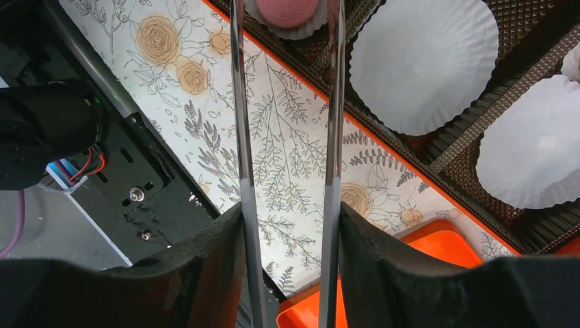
Suppose a straight sweep across the picture passes the pink cookie and then the paper cup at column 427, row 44. Does it end on the left or right side?
right
If a tape measure were stretched from the pink cookie to the paper cup, which way would it unroll in the image, right or left?
right
